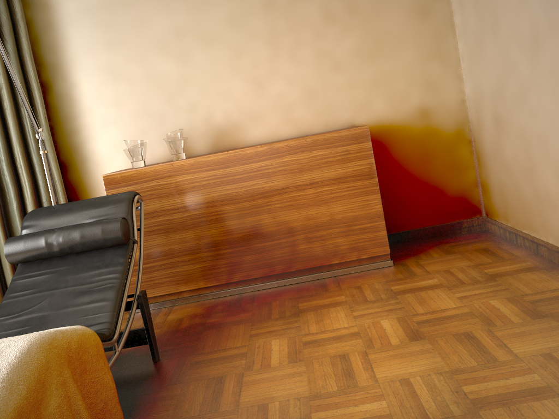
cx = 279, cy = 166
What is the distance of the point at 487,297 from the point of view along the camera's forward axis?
7.59ft

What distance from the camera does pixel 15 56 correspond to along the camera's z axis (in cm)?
307

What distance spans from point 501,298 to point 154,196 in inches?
79.1

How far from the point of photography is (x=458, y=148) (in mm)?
3412

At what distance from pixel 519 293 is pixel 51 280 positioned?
2.18 m

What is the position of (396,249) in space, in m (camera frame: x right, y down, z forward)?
(0.82, 0.58, 3.37)

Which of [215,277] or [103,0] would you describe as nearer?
[215,277]

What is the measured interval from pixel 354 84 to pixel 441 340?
191cm

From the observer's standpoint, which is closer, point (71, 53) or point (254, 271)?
point (254, 271)

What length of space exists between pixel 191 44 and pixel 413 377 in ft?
8.27

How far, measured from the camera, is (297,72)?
11.1 ft

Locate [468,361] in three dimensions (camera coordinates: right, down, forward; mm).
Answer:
(700, 727, 1790)

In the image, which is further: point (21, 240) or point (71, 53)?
point (71, 53)

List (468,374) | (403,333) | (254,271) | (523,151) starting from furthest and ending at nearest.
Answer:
(254,271) → (523,151) → (403,333) → (468,374)

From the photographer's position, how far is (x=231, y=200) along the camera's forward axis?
299 cm

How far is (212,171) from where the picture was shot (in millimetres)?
2977

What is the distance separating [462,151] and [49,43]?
9.81 feet

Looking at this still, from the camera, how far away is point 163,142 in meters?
3.40

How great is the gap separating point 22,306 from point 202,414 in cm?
95

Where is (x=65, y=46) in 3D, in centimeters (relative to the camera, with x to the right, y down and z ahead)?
(-149, -83, 335)

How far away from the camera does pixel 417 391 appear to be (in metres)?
1.66

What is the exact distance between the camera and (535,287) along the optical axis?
233 centimetres

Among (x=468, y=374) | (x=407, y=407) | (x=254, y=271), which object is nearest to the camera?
(x=407, y=407)
